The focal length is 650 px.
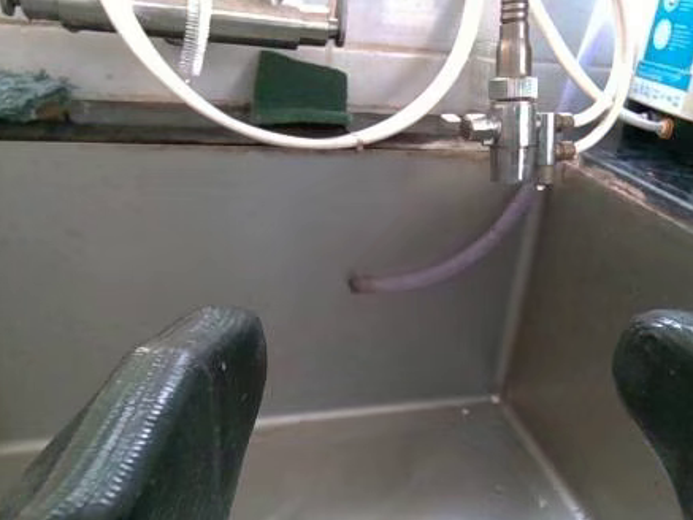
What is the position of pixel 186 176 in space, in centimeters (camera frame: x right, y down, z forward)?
(-9.4, -4.9, 39.0)

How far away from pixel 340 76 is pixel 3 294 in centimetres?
24.8

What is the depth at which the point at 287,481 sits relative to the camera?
43.4 centimetres

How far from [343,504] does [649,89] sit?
1.159ft

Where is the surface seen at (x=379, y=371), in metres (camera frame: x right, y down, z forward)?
(0.026, 0.085, 0.482)

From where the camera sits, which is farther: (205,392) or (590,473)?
(590,473)

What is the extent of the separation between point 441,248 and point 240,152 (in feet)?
0.503

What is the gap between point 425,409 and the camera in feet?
1.650

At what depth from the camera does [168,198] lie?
39.3cm

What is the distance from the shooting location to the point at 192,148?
15.10 inches

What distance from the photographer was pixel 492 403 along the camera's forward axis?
51.0 centimetres

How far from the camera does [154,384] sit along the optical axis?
70 millimetres

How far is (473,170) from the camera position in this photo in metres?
0.429

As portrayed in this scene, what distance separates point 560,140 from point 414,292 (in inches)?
6.74

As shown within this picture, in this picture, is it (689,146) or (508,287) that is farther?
(508,287)

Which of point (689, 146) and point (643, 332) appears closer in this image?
point (643, 332)

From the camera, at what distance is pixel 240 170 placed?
1.300ft

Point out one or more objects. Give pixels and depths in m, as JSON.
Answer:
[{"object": "blue printed panel", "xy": [682, 8], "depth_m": 0.396}]
